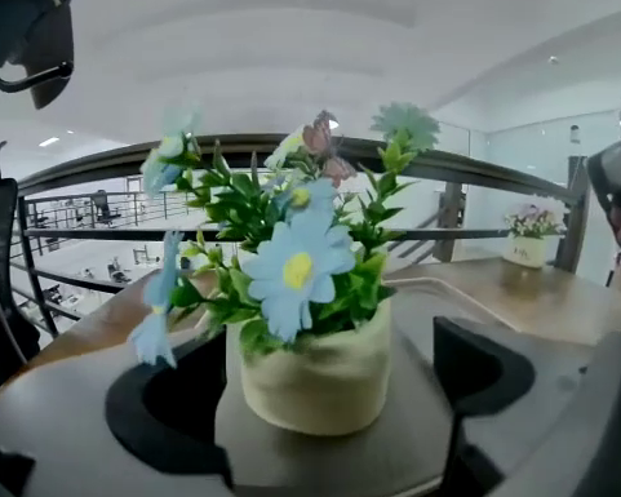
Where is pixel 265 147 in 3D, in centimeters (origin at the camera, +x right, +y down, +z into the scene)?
(-10.3, -21.9, 39.2)

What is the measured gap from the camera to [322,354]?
82 millimetres

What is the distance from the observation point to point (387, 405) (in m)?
0.108

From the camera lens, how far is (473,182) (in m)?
0.451

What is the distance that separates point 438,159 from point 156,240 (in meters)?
0.788

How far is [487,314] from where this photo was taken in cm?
17.2

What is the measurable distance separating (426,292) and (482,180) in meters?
0.495

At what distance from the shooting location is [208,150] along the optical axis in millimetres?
387

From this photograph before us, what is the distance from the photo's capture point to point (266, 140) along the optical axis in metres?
0.391

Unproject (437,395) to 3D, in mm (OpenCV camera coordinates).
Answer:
(88, 110, 107)

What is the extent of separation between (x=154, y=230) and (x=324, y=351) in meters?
0.582

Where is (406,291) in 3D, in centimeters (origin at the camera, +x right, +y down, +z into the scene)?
(13.3, 6.2, 25.2)

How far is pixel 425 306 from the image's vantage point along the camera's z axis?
21.6 centimetres

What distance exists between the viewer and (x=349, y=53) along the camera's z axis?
2389mm

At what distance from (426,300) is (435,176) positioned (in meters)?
0.390

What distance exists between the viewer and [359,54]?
2378 millimetres
